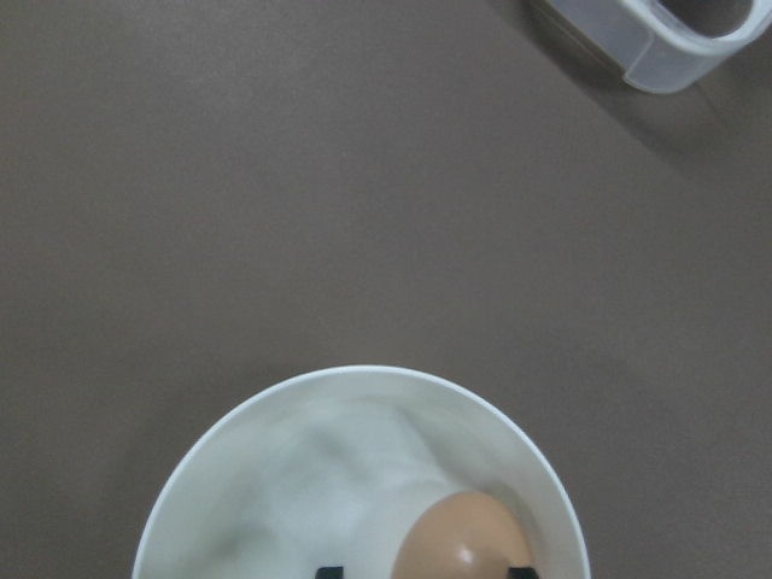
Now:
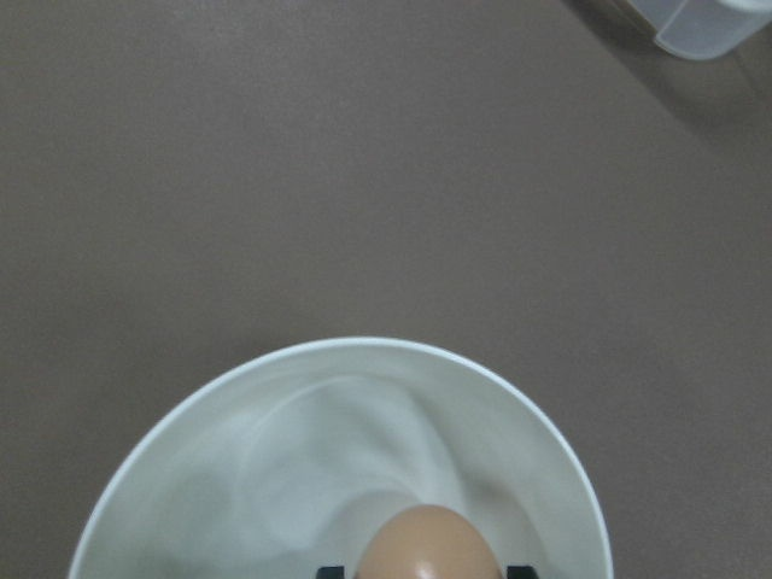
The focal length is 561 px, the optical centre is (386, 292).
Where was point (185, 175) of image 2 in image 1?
[204, 226]
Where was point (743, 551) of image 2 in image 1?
[726, 541]
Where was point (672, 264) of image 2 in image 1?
[648, 283]
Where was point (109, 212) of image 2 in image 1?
[138, 263]
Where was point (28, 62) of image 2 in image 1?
[58, 131]
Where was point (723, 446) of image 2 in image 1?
[702, 446]
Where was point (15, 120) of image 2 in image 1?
[50, 184]
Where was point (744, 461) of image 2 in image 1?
[723, 459]
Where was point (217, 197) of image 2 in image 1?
[234, 244]
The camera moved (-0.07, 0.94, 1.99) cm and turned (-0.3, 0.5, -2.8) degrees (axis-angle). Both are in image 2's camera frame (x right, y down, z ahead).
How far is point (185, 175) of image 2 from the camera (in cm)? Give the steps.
Same point in image 1: (204, 226)
Lens distortion: small
Without the rotation = (204, 226) rotated by (0.3, -0.5, 2.8) degrees = (202, 214)
Shift in y = 214 - 175 = 39 px
Pixels from centre = 214 - 292 = -78 px
Depth = (focal length · move down - pixels from centre · move ahead) / shift = (561 · 0.94 - (-78) · 1.99) / 39 = (527.34 - (-155.22)) / 39 = 682.56 / 39 = 17.5 cm
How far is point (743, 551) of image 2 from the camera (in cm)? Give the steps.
Same point in image 1: (726, 541)
Lens distortion: small
Without the rotation = (726, 541) rotated by (0.3, -0.5, 2.8) degrees = (706, 552)
Shift in x = 706 - 743 = -37 px
Pixels from centre = 706 - 386 = 320 px
Depth = (focal length · move right - pixels from centre · move ahead) / shift = (561 · (-0.07) - 320 · 1.99) / (-37) = (-39.27 - 636.8) / (-37) = -676.07 / (-37) = 18.3 cm
